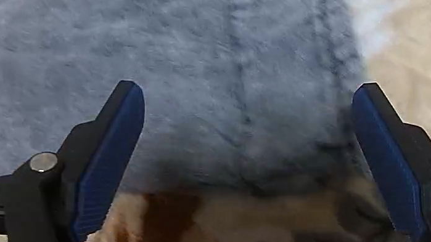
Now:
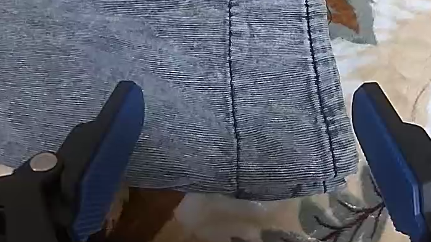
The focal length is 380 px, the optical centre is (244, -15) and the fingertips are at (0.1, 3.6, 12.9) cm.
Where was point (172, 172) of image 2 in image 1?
[177, 171]
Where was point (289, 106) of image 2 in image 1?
[297, 73]
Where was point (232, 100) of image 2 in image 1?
[237, 80]
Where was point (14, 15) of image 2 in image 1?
[32, 44]
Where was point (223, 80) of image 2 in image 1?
[227, 60]
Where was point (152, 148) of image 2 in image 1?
[155, 148]
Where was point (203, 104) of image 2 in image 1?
[207, 92]
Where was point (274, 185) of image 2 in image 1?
[290, 173]
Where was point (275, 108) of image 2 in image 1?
[283, 79]
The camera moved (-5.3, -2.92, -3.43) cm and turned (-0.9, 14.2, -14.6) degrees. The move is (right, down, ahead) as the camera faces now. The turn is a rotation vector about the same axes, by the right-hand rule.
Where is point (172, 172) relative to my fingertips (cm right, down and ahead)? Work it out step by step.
Same point in image 1: (177, 171)
Lens distortion: large, but it mostly cancels out here
With the camera's turn undone = (177, 171) rotated by (0.9, -14.2, 14.6) degrees = (25, 144)
Parallax in x = 25 - 172 = -147 px
Pixels from centre = 25 - 244 = -219 px
Depth = (focal length × move right - pixels from centre × move ahead) / parallax = (380 × (-5.3) - (-219) × (-3.43)) / (-147) = (-2014 - 751.17) / (-147) = -2765.17 / (-147) = 18.8 cm
Right of the camera ≈ -4.0 cm
Down from the camera ≈ 10.2 cm
Offset = (right, down, depth) - fingertips = (-4.0, 10.2, 18.8) - (0.1, 3.6, 12.9) = (-4.1, 6.6, 5.9) cm
If I closed now, would that point be between the fingertips? no
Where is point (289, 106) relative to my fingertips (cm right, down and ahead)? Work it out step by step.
Same point in image 1: (297, 73)
Lens distortion: small
With the camera's turn undone = (297, 73) rotated by (0.9, -14.2, 14.6) degrees = (180, 66)
Parallax in x = 180 - 289 = -109 px
Pixels from centre = 180 - 244 = -64 px
Depth = (focal length × move right - pixels from centre × move ahead) / parallax = (380 × (-5.3) - (-64) × (-3.43)) / (-109) = (-2014 - 219.52) / (-109) = -2233.52 / (-109) = 20.5 cm
Right of the camera ≈ 2.5 cm
Down from the camera ≈ 6.8 cm
Offset = (right, down, depth) - fingertips = (2.5, 6.8, 20.5) - (0.1, 3.6, 12.9) = (2.4, 3.2, 7.6) cm
If I closed now, would that point be between the fingertips? no
